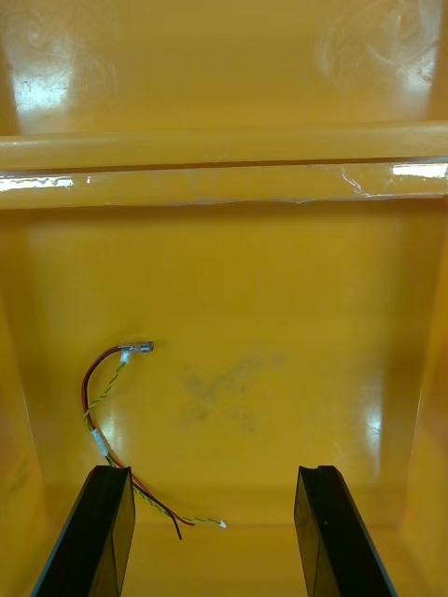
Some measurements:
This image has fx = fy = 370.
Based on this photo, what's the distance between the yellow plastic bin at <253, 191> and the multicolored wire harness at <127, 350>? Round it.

15 cm

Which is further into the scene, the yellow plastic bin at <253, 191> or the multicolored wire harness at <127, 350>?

the multicolored wire harness

